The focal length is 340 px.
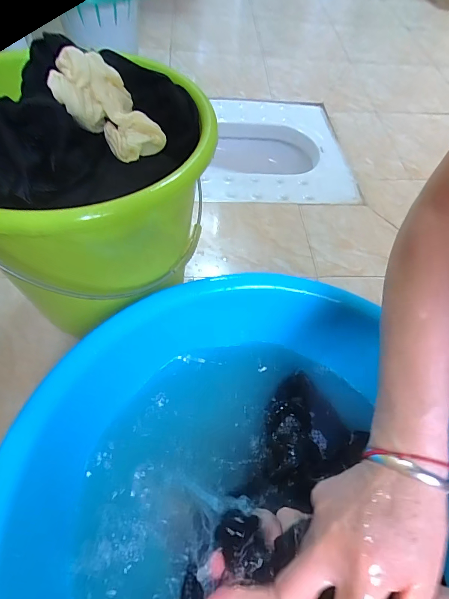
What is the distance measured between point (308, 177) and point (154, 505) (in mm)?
743

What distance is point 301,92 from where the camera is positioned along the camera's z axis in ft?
3.345

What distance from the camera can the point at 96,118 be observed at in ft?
1.063

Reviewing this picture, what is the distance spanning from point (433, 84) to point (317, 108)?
39.8cm

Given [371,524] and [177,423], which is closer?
[371,524]

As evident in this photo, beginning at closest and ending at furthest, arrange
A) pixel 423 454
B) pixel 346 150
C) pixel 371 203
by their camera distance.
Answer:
pixel 423 454, pixel 371 203, pixel 346 150

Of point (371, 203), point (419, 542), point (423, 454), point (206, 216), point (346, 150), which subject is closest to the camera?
point (419, 542)

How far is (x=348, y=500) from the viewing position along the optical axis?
0.242 meters

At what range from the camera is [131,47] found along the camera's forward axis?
102.5 cm

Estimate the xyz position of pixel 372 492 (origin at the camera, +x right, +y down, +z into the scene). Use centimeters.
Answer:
(10.3, 13.4, 23.9)

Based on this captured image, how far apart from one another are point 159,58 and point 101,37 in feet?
0.768

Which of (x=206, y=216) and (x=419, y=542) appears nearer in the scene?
(x=419, y=542)

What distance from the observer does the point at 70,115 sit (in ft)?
1.021

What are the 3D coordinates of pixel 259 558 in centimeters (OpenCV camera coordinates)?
(2.9, 21.3, 28.3)

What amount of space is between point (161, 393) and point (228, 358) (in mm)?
102

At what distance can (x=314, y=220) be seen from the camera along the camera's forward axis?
2.442 ft

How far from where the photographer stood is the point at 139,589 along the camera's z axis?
1.145 feet

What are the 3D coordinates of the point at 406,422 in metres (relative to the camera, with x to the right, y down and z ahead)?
(0.134, 0.090, 0.252)

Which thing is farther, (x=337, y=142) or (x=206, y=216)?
(x=337, y=142)

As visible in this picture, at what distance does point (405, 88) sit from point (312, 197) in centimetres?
60.4

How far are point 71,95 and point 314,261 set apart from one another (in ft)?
1.646

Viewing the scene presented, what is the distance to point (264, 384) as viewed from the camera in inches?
18.28

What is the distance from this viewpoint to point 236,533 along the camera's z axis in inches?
11.27
